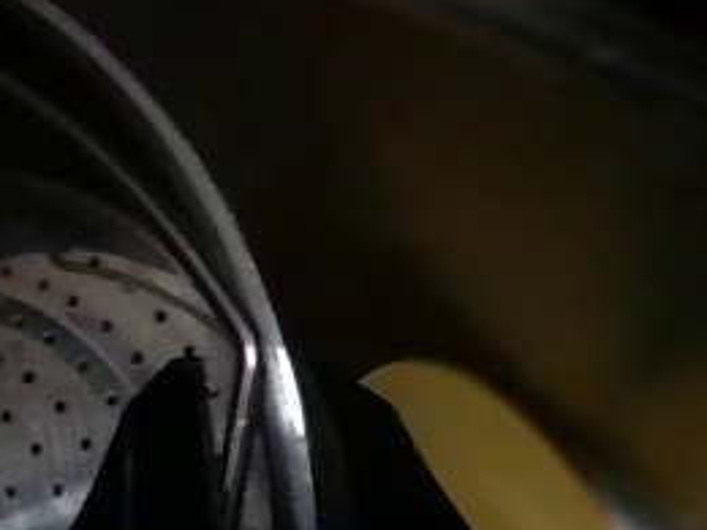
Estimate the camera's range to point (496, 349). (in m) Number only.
0.451
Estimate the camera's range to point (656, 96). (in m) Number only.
0.385
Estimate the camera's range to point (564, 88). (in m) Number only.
0.378
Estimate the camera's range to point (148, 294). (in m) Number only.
0.135
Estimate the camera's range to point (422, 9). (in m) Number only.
0.364
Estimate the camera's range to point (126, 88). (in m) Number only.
0.090
